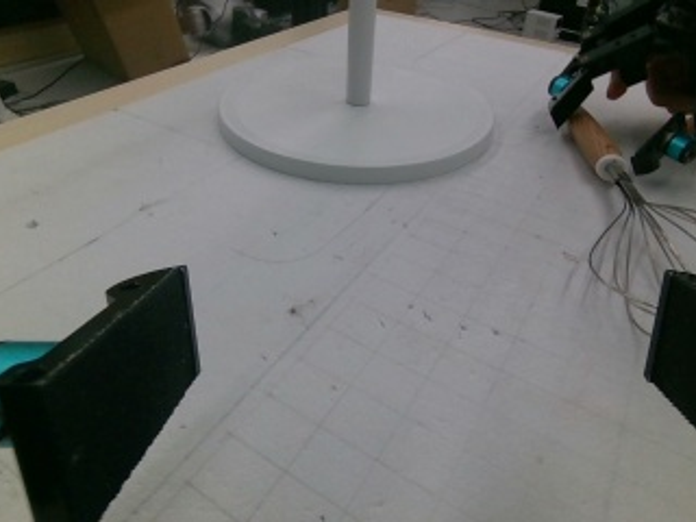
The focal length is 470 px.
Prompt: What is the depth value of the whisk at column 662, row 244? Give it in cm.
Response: about 25.5 centimetres

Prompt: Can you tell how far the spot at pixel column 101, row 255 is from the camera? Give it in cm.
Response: about 23.9 centimetres

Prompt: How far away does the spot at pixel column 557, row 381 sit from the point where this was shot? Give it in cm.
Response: about 18.4 centimetres

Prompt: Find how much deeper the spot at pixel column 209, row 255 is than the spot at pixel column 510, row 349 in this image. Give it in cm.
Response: about 4.4 centimetres

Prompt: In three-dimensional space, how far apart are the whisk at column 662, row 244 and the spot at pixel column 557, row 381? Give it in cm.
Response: about 13.1 centimetres

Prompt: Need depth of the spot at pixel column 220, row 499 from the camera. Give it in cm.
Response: about 15.0 centimetres

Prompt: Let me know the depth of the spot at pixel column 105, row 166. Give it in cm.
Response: about 30.5 centimetres

